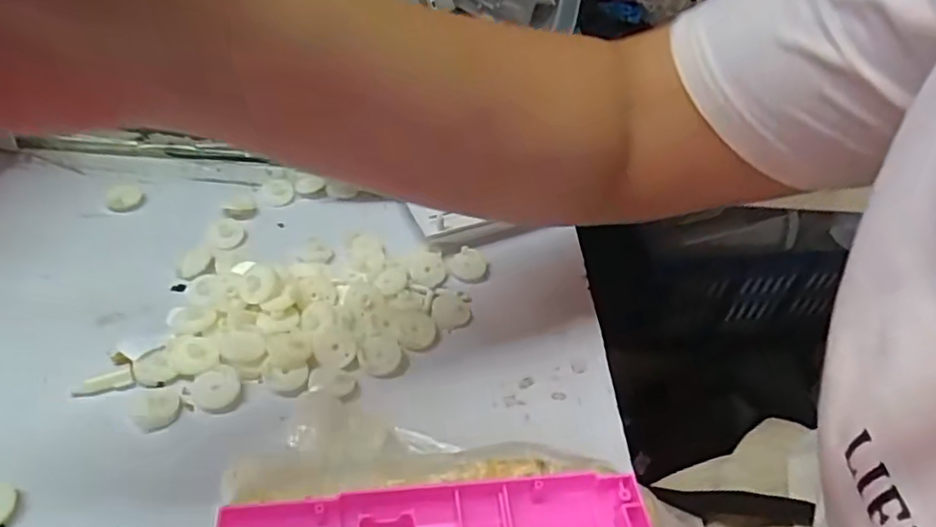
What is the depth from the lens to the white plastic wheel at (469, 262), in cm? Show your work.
Opposite edges: (461, 247), (483, 278)
True size parallel to the image plane ~ 2.5 cm
Apparent size = sqrt((483 - 461)**2 + (278 - 247)**2) = 38 px
Focal length ~ 610 px
Distance from the camera = focal length * true size / apparent size = 610 * 2.5 / 38 = 40.1 cm
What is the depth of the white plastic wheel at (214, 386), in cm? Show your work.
Opposite edges: (187, 388), (241, 388)
True size parallel to the image plane ~ 2.7 cm
Apparent size = 241 - 187 = 54 px
Distance from the camera = focal length * true size / apparent size = 610 * 2.7 / 54 = 30.5 cm
